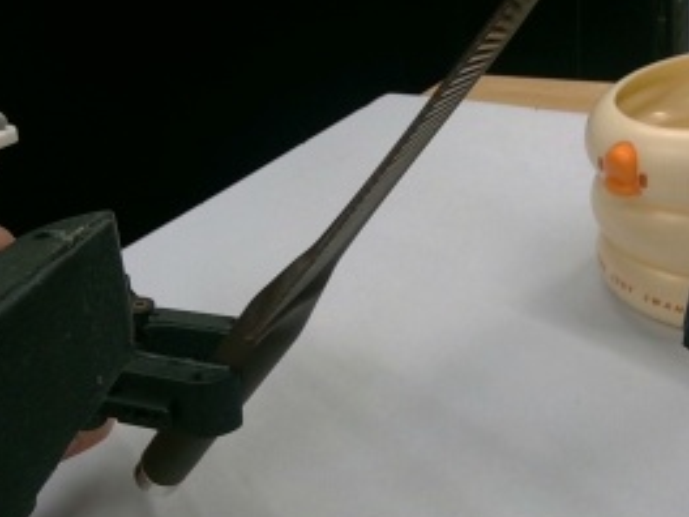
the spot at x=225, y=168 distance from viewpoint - 130.2 centimetres
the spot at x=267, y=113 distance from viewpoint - 130.5 centimetres
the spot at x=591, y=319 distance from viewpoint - 27.7 centimetres
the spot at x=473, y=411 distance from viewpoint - 25.7 centimetres
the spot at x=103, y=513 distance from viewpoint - 28.1 centimetres
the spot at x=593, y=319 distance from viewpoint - 27.6 centimetres
